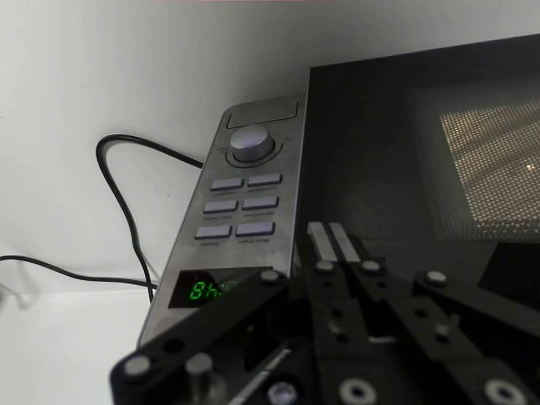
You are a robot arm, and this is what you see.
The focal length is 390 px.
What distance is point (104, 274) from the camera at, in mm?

611 mm, roughly.

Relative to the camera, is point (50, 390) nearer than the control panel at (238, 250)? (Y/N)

N

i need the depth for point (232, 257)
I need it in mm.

I'd say 214 mm.

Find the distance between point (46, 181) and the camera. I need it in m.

It's 0.470 m away.

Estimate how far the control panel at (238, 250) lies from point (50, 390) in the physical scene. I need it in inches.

Best guess: 20.9 in.

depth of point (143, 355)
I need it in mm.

Roughly 86 mm.

